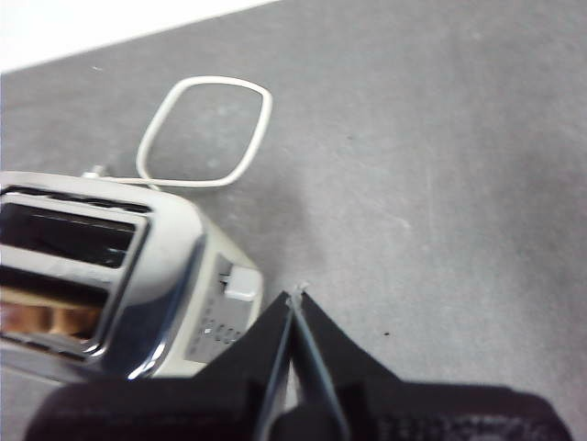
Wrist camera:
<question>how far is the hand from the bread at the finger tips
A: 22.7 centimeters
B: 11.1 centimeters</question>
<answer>A</answer>
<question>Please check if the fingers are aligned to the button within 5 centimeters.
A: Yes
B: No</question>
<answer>B</answer>
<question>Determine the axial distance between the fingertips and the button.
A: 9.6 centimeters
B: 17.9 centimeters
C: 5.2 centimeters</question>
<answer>B</answer>
